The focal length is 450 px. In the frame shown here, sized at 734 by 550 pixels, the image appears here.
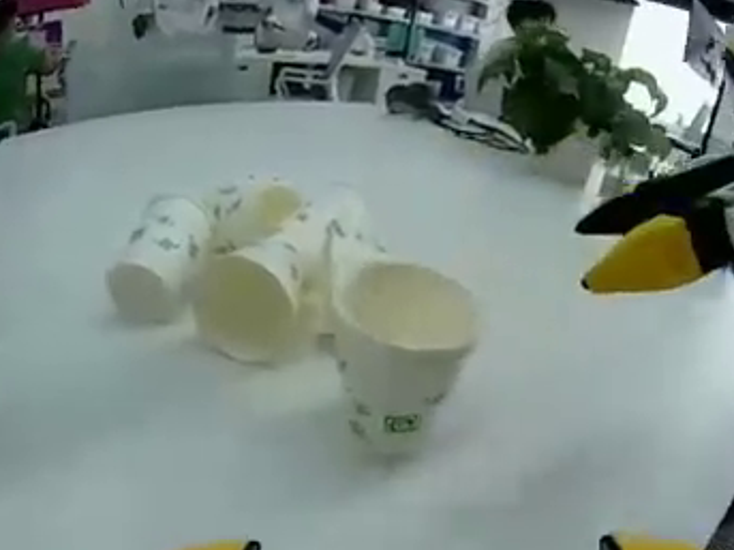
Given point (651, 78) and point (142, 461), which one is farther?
point (651, 78)

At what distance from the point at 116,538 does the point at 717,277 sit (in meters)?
0.80

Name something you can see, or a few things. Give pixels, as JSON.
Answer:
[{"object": "round table", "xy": [13, 463]}]

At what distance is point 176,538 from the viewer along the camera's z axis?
0.585 feet

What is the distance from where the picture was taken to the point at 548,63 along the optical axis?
2.292ft

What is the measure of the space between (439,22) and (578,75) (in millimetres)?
4990

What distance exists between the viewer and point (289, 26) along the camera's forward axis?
342.5 centimetres

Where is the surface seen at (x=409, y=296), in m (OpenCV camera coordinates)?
(0.023, 0.011, 0.239)

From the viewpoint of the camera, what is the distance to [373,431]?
0.22 metres

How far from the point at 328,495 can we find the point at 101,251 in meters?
0.33

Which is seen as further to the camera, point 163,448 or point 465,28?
point 465,28

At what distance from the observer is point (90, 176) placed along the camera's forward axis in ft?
1.84

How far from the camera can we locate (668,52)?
4.30 m

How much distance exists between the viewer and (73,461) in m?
0.20

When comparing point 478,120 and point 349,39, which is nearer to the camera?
point 478,120

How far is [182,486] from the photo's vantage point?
20.4 cm

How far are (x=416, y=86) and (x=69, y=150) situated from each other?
2.767 feet

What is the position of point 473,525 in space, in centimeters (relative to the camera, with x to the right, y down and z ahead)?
(5.3, 12.9, 20.4)
